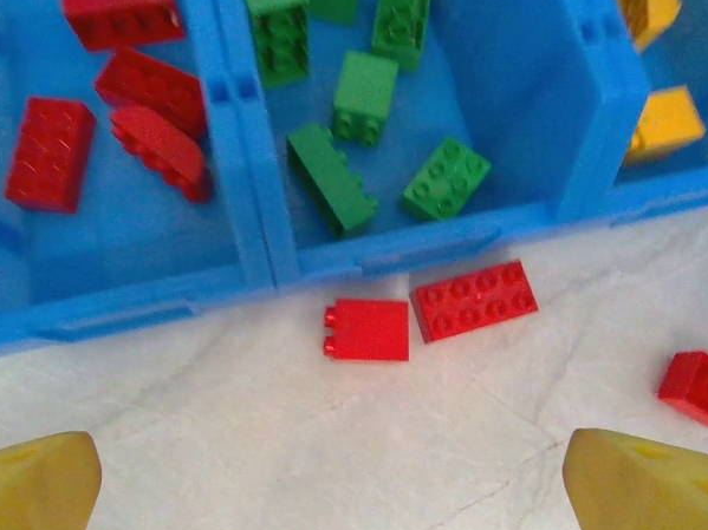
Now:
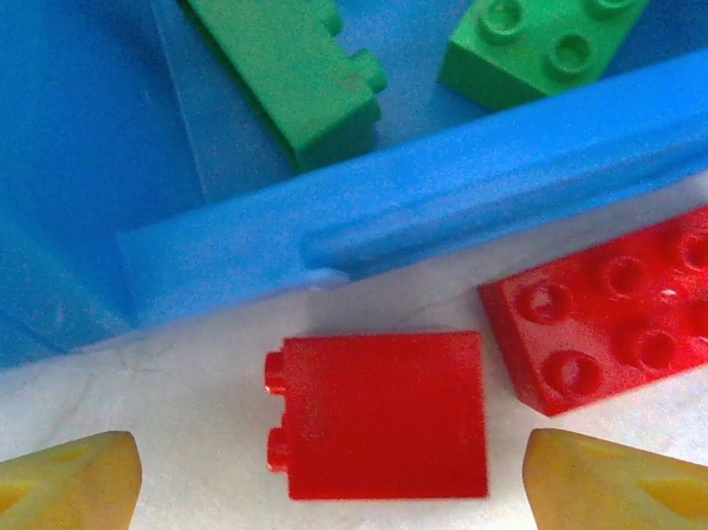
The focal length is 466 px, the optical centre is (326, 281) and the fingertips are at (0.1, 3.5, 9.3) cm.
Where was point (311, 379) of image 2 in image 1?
[345, 315]
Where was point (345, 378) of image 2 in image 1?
[358, 315]
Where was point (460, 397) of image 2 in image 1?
[400, 325]
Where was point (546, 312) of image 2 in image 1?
[434, 301]
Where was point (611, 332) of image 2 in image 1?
[457, 309]
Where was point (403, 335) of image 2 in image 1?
[381, 300]
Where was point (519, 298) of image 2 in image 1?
[425, 294]
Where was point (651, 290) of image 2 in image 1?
[473, 295]
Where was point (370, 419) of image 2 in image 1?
[366, 331]
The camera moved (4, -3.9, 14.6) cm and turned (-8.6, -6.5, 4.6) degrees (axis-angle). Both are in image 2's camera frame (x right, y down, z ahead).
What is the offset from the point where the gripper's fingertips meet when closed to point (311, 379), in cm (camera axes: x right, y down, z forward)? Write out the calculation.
Same point in image 1: (345, 315)
Lens distortion: small
With the camera's turn undone = (345, 315) rotated by (8.6, 6.5, -4.6) degrees = (398, 241)
Disparity in y = 241 - 379 = -138 px
Pixels from centre = 241 - 281 = -40 px
Depth = (focal length * move down - pixels from centre * move ahead) / disparity = (466 * (-3.9) - (-40) * 14.6) / (-138) = (-1817.4 - (-584)) / (-138) = -1233.4 / (-138) = 8.9 cm
Right of the camera = (x - centre x) * depth / focal length = (311 - 326) * 8.9 / 466 = -0.3 cm
Down from the camera = (y - centre y) * depth / focal length = (379 - 281) * 8.9 / 466 = 1.9 cm
From the fingertips = (right, down, depth) - fingertips = (-0.3, 1.9, 8.9) - (0.1, 3.5, 9.3) = (-0.4, -1.6, -0.4) cm
Is that point where the fingertips would close? maybe
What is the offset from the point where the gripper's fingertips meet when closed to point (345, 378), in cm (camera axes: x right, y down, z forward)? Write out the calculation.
Same point in image 1: (358, 315)
Lens distortion: small
With the camera's turn undone = (358, 315) rotated by (8.6, 6.5, -4.6) degrees = (412, 240)
Disparity in y = 240 - 378 = -138 px
Pixels from centre = 240 - 281 = -41 px
Depth = (focal length * move down - pixels from centre * move ahead) / disparity = (466 * (-3.9) - (-41) * 14.6) / (-138) = (-1817.4 - (-598.6)) / (-138) = -1218.8 / (-138) = 8.8 cm
Right of the camera = (x - centre x) * depth / focal length = (345 - 326) * 8.8 / 466 = 0.4 cm
Down from the camera = (y - centre y) * depth / focal length = (378 - 281) * 8.8 / 466 = 1.8 cm
From the fingertips = (right, down, depth) - fingertips = (0.4, 1.8, 8.8) - (0.1, 3.5, 9.3) = (0.3, -1.7, -0.5) cm
Is that point where the fingertips would close? maybe
